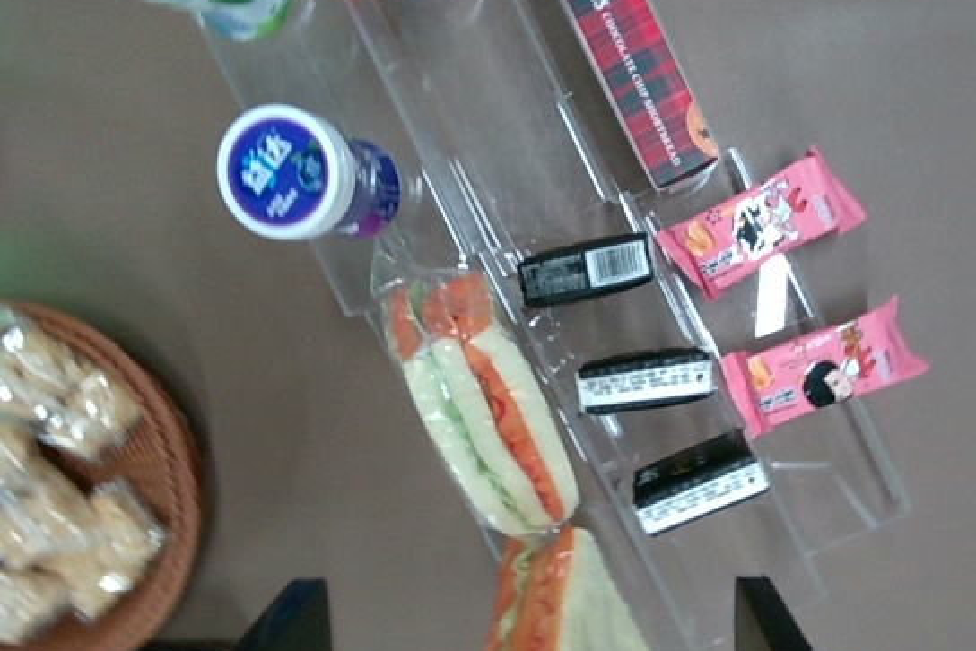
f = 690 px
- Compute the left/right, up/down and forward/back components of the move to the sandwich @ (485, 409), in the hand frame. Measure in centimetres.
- left: 3.2 cm, then up: 0.8 cm, then forward: 14.4 cm
